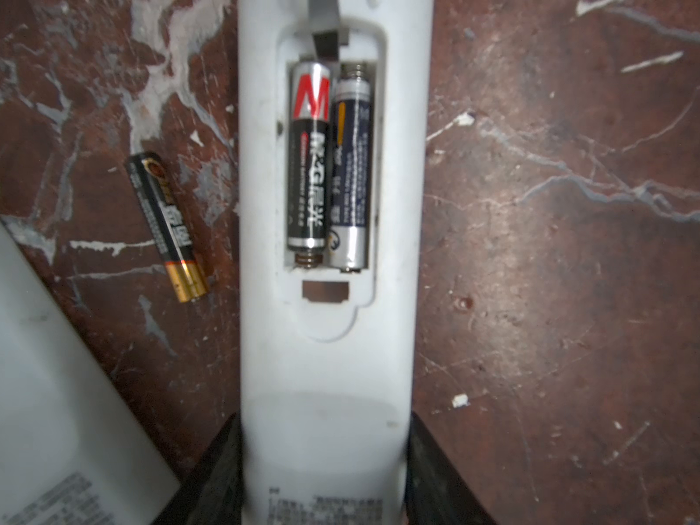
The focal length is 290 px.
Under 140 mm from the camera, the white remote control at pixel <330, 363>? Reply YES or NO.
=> YES
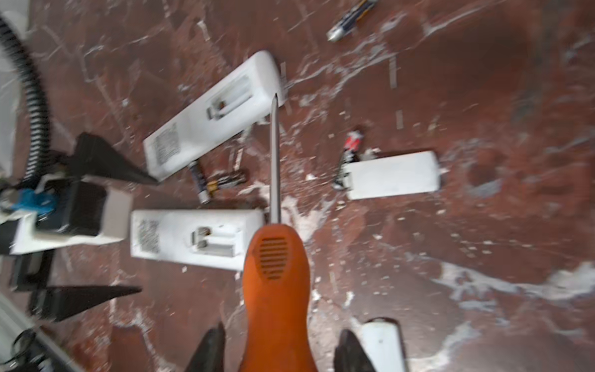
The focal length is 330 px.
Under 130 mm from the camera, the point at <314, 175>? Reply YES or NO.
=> NO
